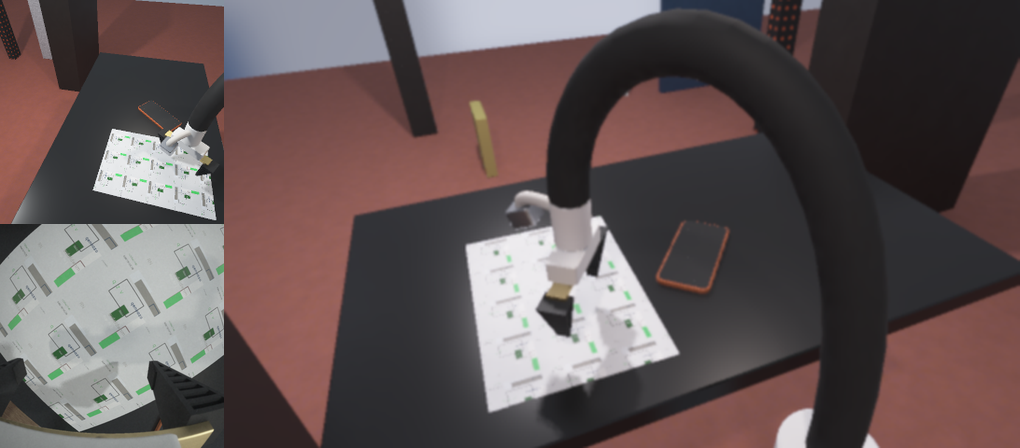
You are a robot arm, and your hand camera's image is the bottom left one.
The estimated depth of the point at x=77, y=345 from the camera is 132 millimeters.
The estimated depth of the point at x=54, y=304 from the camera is 120 millimeters.
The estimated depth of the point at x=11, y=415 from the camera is 903 millimeters.
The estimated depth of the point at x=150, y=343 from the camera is 132 millimeters.
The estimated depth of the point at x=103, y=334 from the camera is 129 millimeters.
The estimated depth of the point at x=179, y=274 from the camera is 112 millimeters.
